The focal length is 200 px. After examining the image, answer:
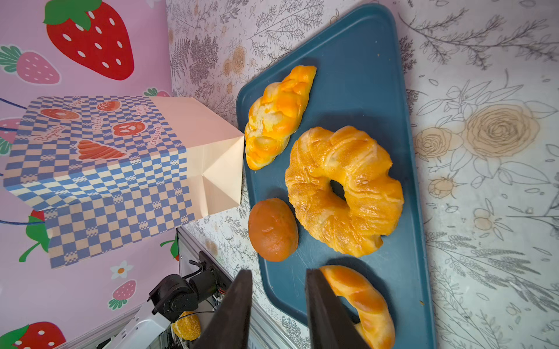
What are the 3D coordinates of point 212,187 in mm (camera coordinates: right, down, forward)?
(-123, 27, 380)

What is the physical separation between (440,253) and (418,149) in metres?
0.097

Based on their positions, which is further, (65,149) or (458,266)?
(65,149)

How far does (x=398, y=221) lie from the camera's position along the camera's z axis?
7.43 inches

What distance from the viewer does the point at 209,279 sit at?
1.756 feet

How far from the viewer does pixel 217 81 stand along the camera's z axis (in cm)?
44.5

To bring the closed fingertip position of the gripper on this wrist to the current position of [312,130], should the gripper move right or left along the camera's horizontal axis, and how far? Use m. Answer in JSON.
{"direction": "right", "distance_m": 0.044}

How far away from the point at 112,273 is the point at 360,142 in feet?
2.825

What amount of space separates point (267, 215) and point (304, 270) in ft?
0.346

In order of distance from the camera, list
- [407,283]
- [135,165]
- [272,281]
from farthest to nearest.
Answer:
[272,281], [135,165], [407,283]

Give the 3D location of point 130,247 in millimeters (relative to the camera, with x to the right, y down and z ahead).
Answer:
(-506, 245, 684)

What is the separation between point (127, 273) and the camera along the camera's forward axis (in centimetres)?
69.4

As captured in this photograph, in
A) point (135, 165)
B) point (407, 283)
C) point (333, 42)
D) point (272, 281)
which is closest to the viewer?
point (407, 283)

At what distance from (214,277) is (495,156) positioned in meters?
0.591

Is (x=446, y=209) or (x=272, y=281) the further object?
(x=272, y=281)

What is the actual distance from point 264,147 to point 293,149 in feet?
0.182

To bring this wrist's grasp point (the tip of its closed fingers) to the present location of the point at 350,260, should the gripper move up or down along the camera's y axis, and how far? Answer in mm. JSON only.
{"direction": "down", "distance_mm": 55}

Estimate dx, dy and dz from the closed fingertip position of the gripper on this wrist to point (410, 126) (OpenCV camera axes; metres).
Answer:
(0.127, -0.092, 0.090)

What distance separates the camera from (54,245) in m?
0.249

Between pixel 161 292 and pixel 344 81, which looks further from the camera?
pixel 161 292

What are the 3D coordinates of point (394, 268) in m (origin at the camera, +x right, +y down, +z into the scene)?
(0.133, 0.099, 0.218)

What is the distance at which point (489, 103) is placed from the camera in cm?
15.6

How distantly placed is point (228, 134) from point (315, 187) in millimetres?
199

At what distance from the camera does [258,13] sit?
12.91 inches

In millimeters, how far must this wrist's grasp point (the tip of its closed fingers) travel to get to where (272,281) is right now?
326

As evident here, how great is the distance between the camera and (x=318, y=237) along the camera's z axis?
241mm

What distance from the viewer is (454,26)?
16.5 centimetres
